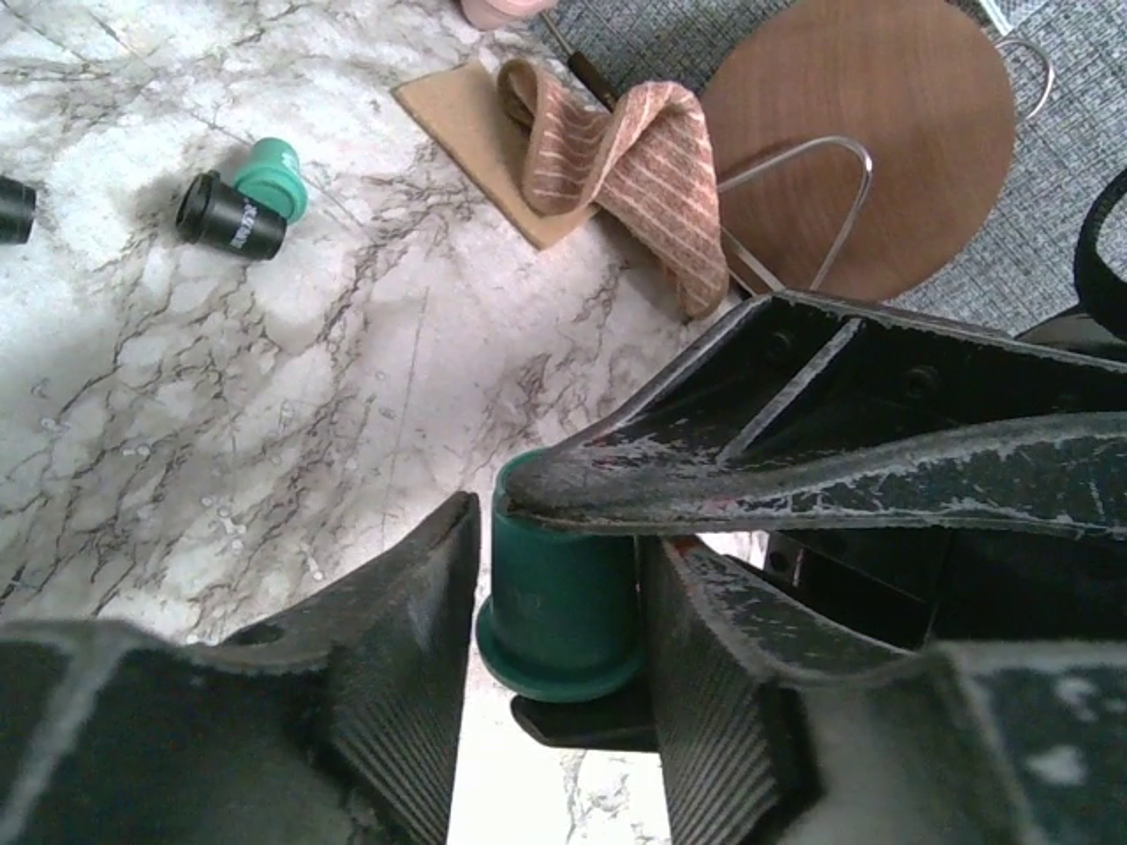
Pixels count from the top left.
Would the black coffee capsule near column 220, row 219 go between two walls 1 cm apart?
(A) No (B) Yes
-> (A) No
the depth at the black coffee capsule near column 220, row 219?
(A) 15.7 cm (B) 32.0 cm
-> (B) 32.0 cm
